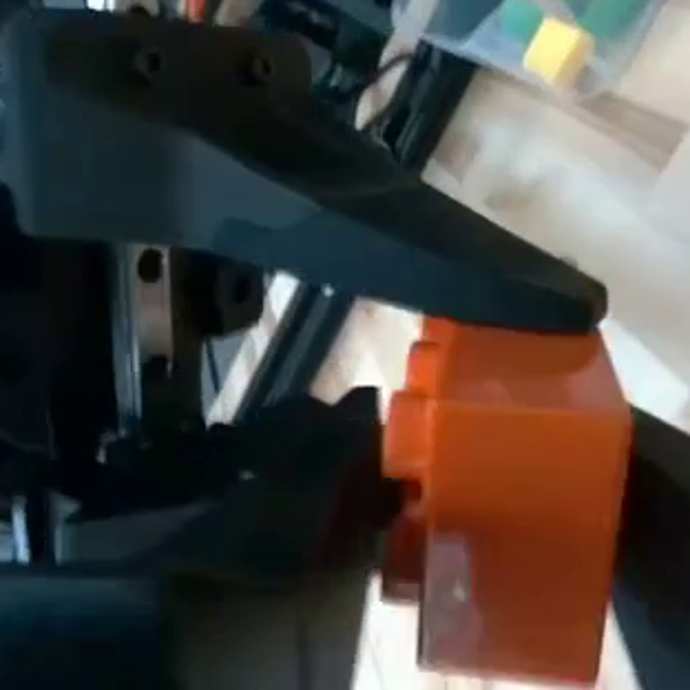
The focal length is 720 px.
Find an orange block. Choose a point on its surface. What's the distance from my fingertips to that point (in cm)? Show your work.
Where the fingertips would meet: pixel (473, 423), depth ≈ 11.0 cm
Orange block: pixel (511, 414), depth ≈ 7.8 cm
Forward = object depth − fingertip depth = 7.8 − 11.0 = -3.2 cm
Right of the fingertips ≈ 0.1 cm
Down from the fingertips ≈ -0.6 cm
Distance = √(forward² + right² + down²) = √((-3.2)² + 0.1² + (-0.6)²) = 3.3 cm
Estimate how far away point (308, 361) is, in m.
0.557
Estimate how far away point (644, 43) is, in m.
0.347
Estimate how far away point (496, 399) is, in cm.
7.9
